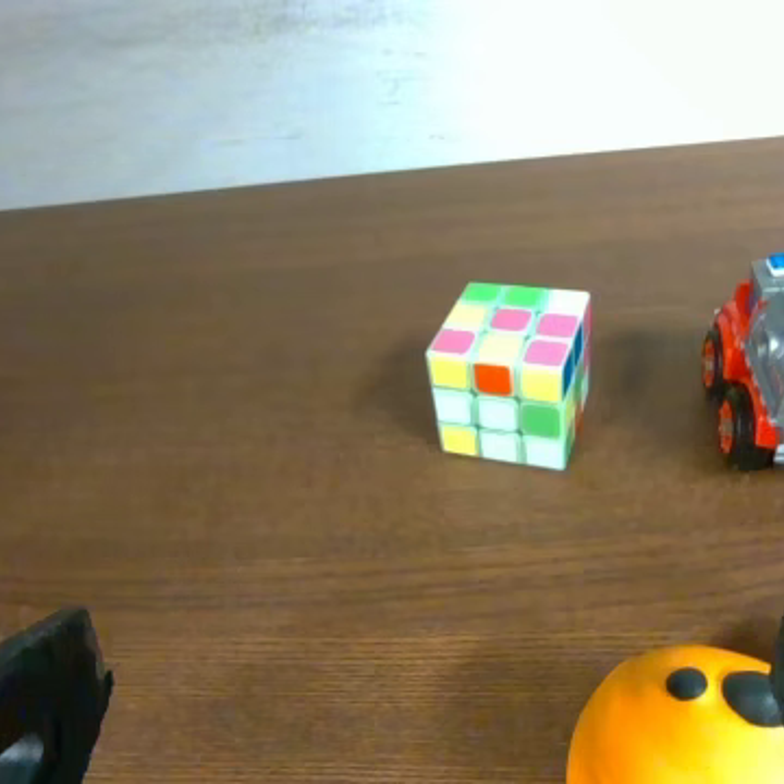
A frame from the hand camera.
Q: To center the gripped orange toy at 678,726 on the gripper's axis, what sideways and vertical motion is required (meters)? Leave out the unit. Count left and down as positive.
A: -0.06, 0.07
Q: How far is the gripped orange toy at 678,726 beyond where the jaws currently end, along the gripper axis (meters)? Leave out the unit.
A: 0.04
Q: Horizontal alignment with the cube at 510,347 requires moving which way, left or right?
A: right
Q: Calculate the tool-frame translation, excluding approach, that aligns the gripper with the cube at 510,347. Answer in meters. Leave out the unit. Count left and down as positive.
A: -0.03, 0.04
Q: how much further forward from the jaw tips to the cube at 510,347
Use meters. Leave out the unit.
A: 0.19
